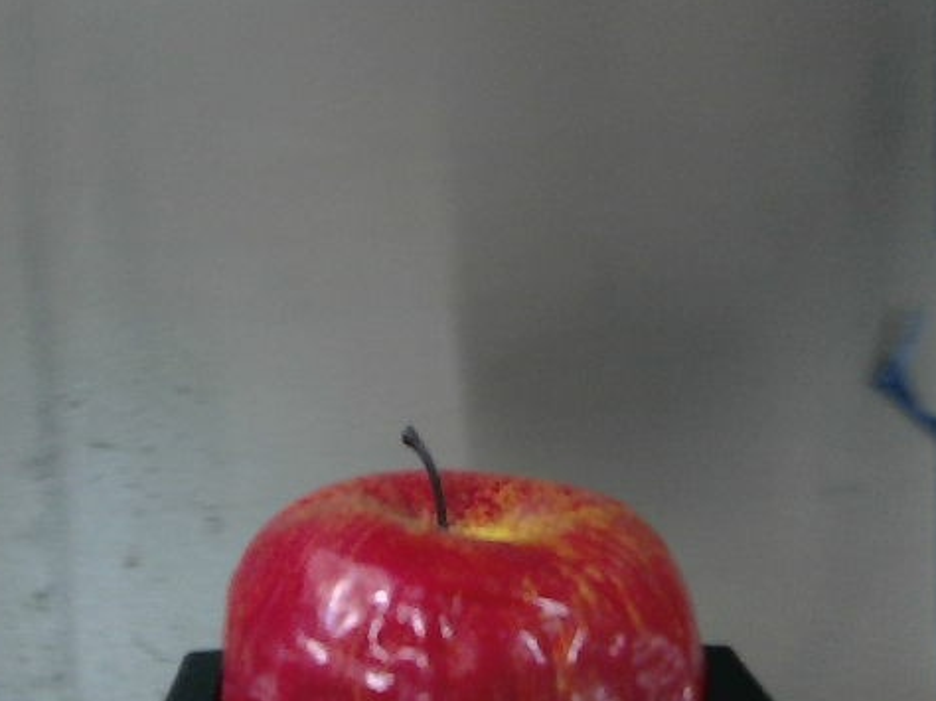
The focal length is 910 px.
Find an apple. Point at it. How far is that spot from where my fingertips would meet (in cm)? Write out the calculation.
Where the fingertips would meet: pixel (457, 690), depth ≈ 16.0 cm
Apple: pixel (465, 648), depth ≈ 11.8 cm
Ahead = object depth - fingertip depth = 11.8 - 16.0 = -4.2 cm
Right of the fingertips ≈ -0.2 cm
Down from the fingertips ≈ -2.1 cm
Total distance = sqrt(ahead^2 + right^2 + down^2) = sqrt((-4.2)^2 + (-0.2)^2 + (-2.1)^2) = 4.7 cm
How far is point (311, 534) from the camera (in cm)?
13.6
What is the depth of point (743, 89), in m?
0.24
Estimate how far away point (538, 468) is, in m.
0.26
